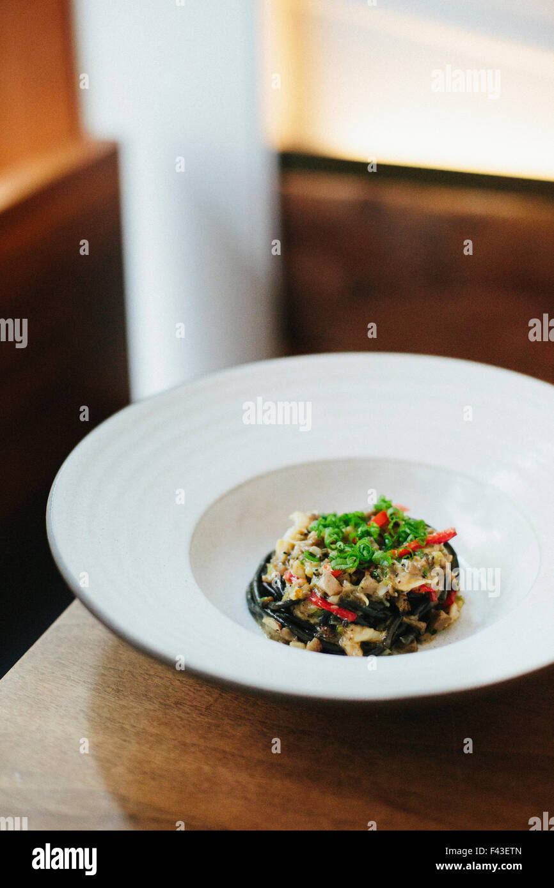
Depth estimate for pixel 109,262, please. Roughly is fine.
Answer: 29 in
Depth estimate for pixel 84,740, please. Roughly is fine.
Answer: 20 in
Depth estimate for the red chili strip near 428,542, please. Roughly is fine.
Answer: 22 in
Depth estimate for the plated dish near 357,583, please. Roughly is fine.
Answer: 21 in
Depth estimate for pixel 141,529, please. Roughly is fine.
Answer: 22 in
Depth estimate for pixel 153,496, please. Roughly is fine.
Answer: 23 in
